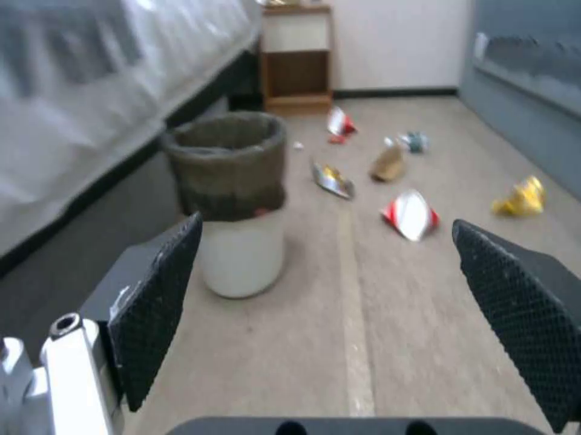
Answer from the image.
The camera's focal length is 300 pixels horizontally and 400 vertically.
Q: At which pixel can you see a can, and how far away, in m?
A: (233,206), 0.546 m
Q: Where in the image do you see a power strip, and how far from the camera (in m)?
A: I don't see any power strip in this image.
